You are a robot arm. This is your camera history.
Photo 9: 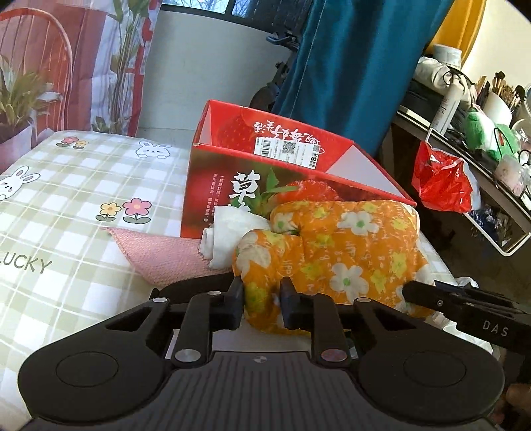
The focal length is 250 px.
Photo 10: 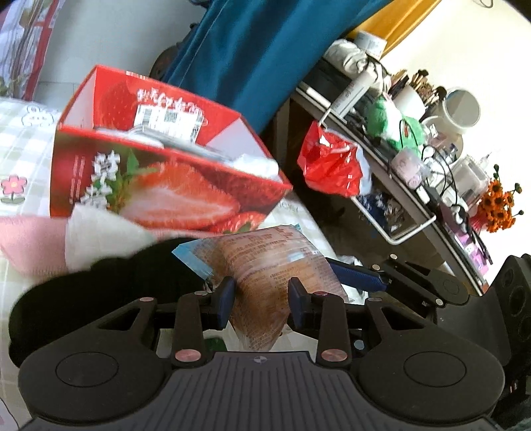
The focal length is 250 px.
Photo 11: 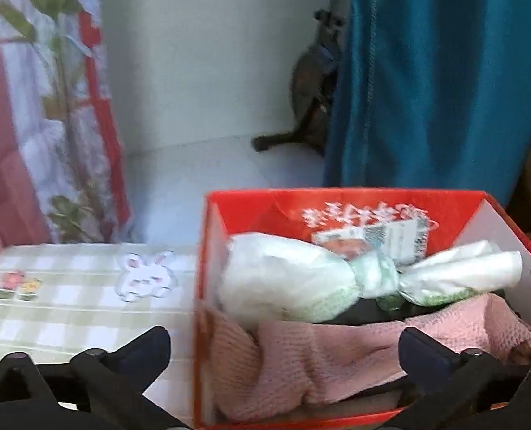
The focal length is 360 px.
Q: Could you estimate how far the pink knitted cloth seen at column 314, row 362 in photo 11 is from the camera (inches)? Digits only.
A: 7.9
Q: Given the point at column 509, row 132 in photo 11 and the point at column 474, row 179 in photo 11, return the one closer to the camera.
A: point at column 509, row 132 in photo 11
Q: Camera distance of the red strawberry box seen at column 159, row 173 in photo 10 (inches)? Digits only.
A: 9.3
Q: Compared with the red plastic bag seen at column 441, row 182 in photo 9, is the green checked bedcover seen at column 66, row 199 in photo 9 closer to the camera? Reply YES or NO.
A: YES
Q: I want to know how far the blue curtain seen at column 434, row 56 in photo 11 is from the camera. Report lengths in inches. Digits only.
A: 13.8
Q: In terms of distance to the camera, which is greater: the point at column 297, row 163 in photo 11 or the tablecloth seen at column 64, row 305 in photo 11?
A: point at column 297, row 163 in photo 11
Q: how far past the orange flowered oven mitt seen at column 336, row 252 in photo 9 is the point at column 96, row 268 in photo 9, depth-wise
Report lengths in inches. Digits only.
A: 1.4
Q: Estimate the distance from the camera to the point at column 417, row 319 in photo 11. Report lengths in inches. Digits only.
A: 9.0
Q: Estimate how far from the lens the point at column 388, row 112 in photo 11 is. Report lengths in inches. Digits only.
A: 15.8
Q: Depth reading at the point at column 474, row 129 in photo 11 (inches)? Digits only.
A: 15.2
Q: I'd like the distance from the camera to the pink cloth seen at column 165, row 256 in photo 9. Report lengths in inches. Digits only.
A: 9.8
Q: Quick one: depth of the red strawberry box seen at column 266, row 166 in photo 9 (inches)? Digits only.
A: 9.5
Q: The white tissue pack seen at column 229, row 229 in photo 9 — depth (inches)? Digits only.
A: 8.8
